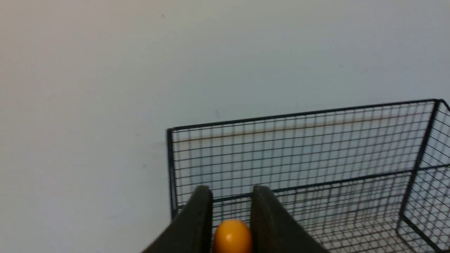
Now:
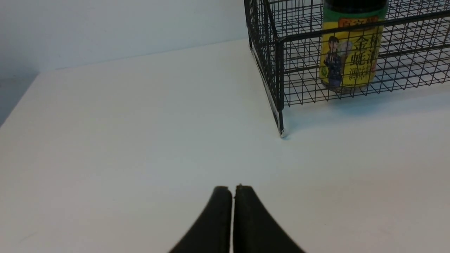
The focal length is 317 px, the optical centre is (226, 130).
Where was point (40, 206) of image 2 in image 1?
out of view
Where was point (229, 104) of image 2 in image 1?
out of view
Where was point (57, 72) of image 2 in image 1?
out of view
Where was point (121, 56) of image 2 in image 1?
out of view
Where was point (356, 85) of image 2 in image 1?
out of view
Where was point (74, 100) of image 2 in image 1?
out of view
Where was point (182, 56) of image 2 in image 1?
out of view
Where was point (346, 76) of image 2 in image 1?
out of view
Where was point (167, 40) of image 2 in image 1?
out of view
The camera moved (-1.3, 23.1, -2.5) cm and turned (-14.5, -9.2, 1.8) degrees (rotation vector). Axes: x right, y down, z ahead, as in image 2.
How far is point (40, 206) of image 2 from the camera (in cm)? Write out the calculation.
Match in image 1: out of view, so can't triangulate
Depth ≈ 33.1 cm
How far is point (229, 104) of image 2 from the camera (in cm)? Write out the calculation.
Match in image 1: out of view, so can't triangulate
Depth ≈ 43.1 cm
